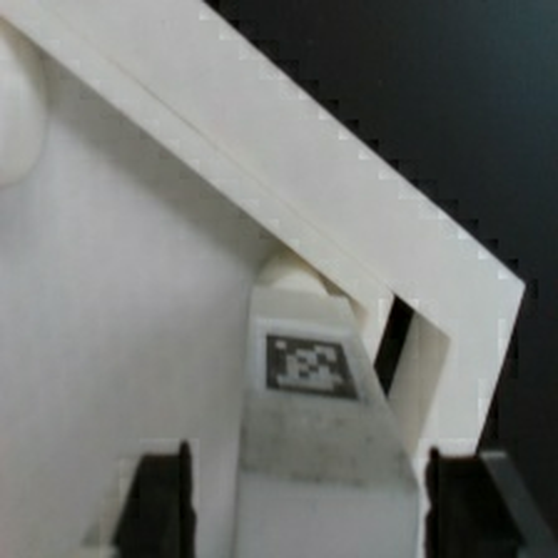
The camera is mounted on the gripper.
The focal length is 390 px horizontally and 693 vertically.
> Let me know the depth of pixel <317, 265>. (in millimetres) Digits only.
129
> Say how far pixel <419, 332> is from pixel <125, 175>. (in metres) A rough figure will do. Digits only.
0.12
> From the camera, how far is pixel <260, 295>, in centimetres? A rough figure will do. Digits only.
12
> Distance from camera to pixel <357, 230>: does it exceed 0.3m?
no
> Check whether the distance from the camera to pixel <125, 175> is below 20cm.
yes
